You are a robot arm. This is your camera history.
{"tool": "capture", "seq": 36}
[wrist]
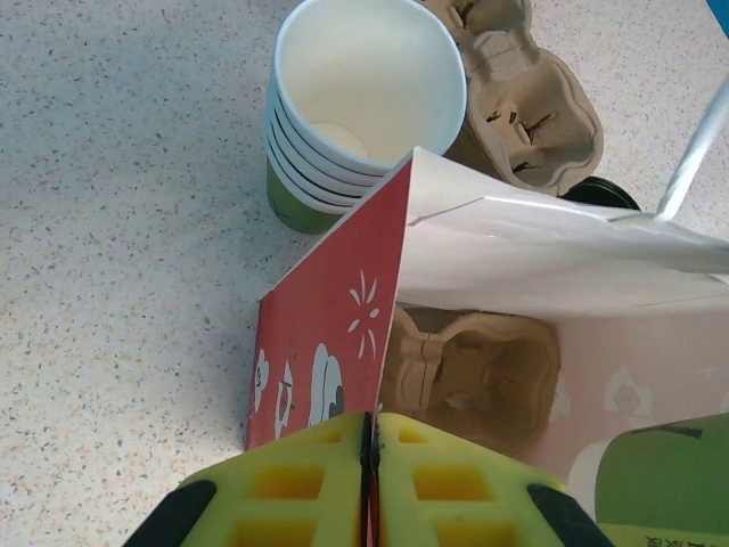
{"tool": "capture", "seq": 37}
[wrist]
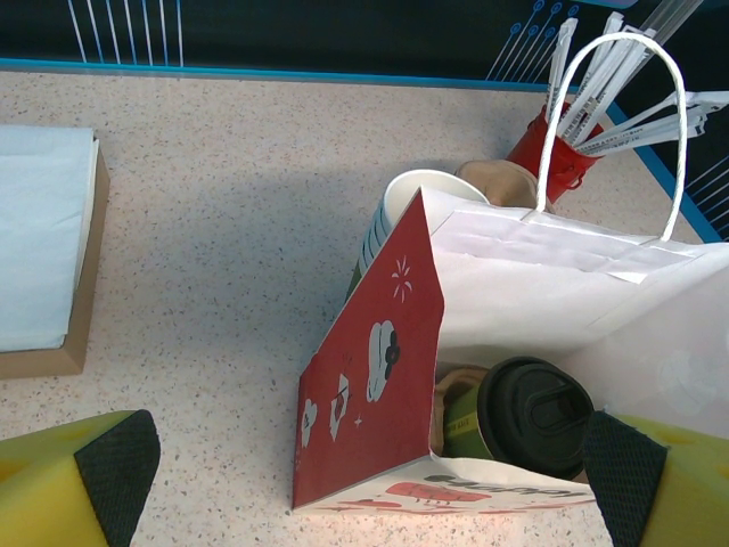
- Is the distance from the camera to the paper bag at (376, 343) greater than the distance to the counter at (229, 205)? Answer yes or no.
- No
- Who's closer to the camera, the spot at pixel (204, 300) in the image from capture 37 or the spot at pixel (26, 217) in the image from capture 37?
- The spot at pixel (26, 217) in the image from capture 37
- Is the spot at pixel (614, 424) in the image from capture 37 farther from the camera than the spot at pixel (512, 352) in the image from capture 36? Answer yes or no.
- No
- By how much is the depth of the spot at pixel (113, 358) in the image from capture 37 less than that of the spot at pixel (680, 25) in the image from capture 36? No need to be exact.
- 17cm
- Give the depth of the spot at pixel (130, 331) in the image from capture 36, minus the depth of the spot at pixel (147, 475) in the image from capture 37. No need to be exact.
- 21cm
